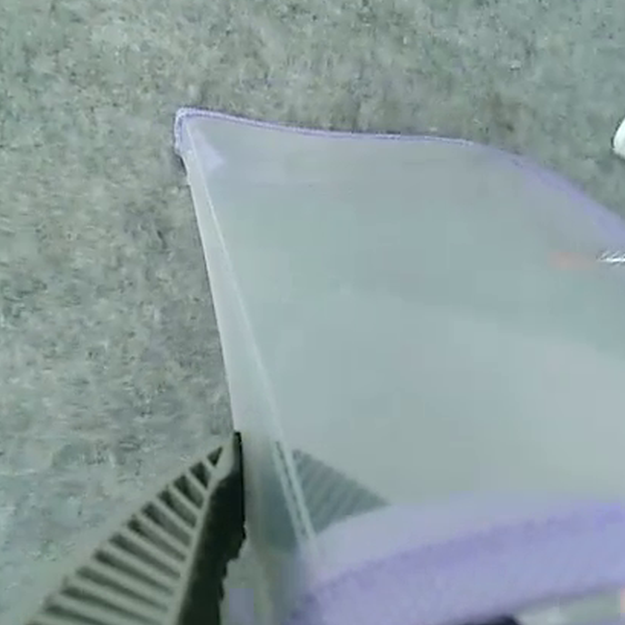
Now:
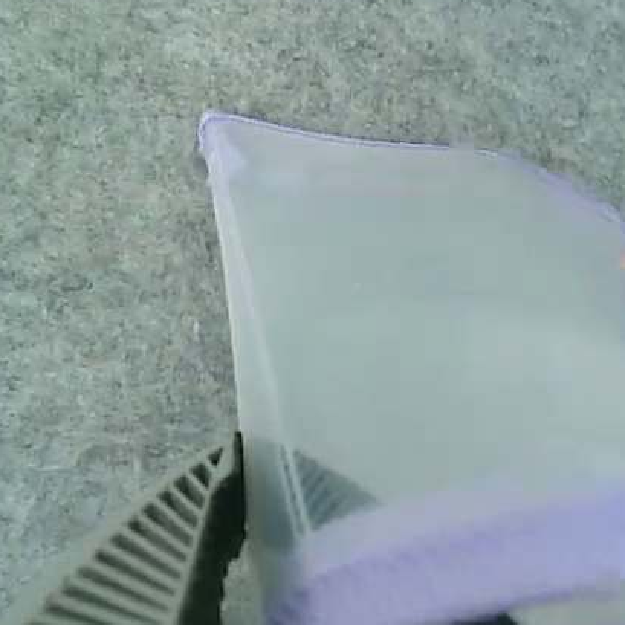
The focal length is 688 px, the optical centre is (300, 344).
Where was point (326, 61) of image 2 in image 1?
[259, 31]
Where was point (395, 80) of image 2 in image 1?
[332, 41]
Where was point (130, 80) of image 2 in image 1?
[61, 74]
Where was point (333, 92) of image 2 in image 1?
[270, 61]
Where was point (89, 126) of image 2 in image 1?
[25, 126]
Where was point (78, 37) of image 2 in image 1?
[3, 36]
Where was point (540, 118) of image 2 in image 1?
[485, 62]
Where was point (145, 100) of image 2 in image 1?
[79, 92]
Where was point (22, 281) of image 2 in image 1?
out of view
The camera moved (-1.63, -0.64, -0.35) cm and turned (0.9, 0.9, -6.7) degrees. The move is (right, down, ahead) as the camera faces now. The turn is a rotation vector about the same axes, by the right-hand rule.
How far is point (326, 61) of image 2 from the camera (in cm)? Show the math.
In image 1: (259, 31)
Lens distortion: small
Corrected for the turn = (259, 31) rotated by (-0.9, -0.9, 6.7) degrees = (284, 40)
Disparity in x = 284 − 326 = -42 px
Pixels from centre = 284 − 300 = -16 px
Depth = (focal length × move right − pixels from centre × move ahead) ÷ disparity = (688 × (-1.63) − (-16) × (-0.35)) ÷ (-42) = (-1121.44 − 5.6) ÷ (-42) = -1127.04 ÷ (-42) = 26.8 cm
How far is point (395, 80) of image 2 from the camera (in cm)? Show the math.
In image 1: (332, 41)
Lens distortion: small
Corrected for the turn = (332, 41) rotated by (-0.9, -0.9, 6.7) degrees = (355, 59)
Disparity in x = 355 − 395 = -40 px
Pixels from centre = 355 − 300 = 55 px
Depth = (focal length × move right − pixels from centre × move ahead) ÷ disparity = (688 × (-1.63) − 55 × (-0.35)) ÷ (-40) = (-1121.44 − (-19.25)) ÷ (-40) = -1102.19 ÷ (-40) = 27.6 cm
